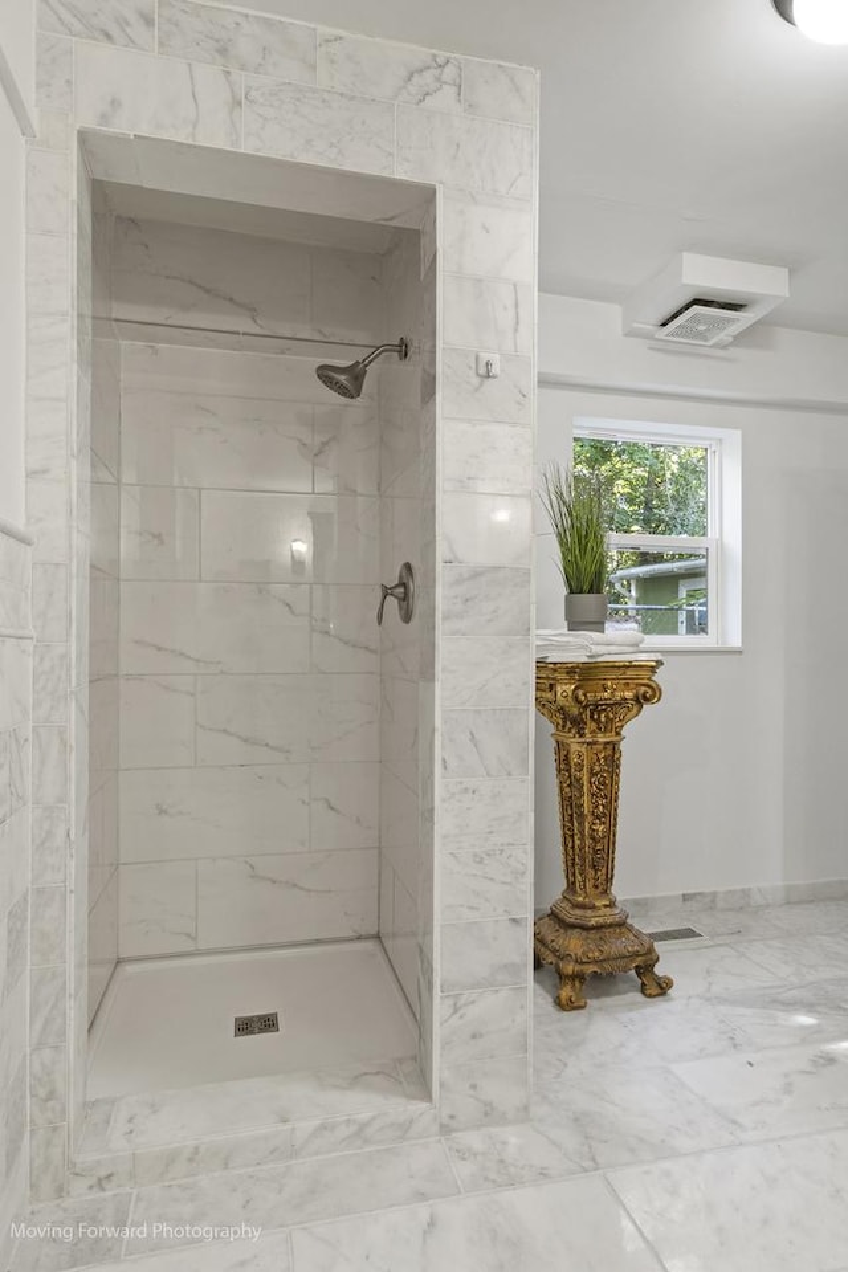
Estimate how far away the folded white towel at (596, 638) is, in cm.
227.0
